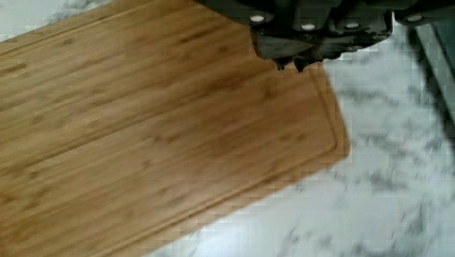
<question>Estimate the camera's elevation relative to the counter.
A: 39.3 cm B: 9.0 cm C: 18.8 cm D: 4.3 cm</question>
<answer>A: 39.3 cm</answer>
